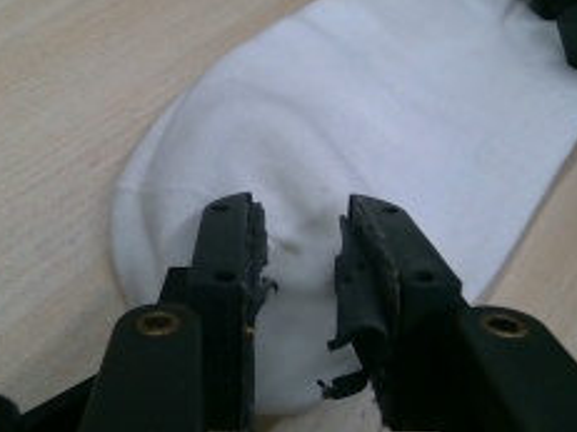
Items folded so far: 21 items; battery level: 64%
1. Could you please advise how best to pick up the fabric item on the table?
Pinch a raised fold of the fabric gently between the jaws and lift it slowly.
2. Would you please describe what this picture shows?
A black gripper with worn, ragged jaw pads is positioned over a white sock lying on a light wood-grain surface.
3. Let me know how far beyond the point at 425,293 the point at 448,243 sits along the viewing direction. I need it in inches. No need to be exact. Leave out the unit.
2
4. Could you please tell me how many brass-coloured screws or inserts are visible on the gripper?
Two.
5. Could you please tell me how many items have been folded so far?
21 items.
